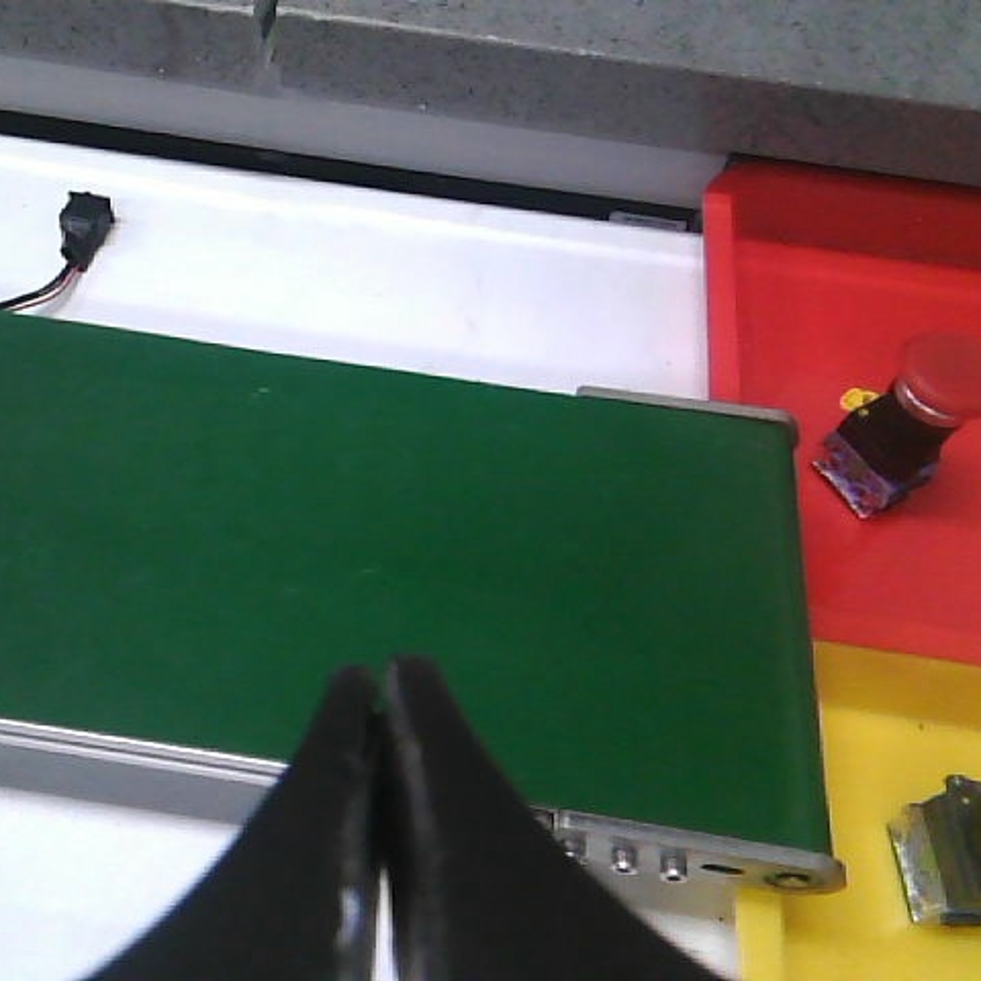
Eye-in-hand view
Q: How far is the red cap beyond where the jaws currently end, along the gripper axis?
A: 0.247 m
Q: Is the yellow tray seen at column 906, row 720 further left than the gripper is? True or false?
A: false
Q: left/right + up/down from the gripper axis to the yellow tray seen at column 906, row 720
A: 0.191 m to the right, 0.144 m down
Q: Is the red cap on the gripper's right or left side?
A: right
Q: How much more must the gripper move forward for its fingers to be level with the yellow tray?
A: 0.210 m
